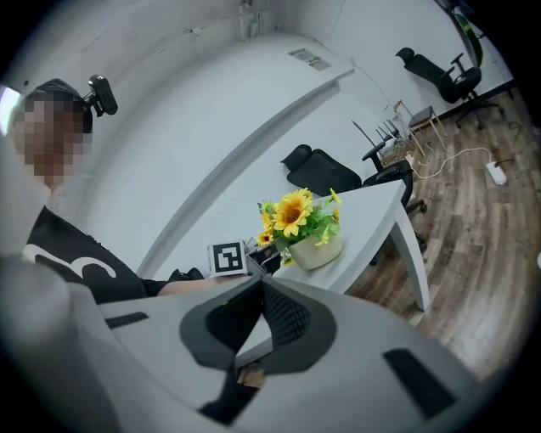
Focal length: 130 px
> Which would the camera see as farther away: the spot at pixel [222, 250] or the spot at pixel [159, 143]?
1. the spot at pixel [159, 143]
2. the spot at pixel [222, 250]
1. the spot at pixel [159, 143]
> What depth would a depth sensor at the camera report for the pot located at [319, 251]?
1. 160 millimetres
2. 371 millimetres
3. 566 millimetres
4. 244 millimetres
4. 244 millimetres
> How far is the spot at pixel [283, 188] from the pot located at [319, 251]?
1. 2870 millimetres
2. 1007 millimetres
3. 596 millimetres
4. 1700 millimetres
2. 1007 millimetres
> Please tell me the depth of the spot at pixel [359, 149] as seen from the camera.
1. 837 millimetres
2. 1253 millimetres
2. 1253 millimetres
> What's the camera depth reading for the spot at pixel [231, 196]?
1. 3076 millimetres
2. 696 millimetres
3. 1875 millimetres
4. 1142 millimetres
4. 1142 millimetres
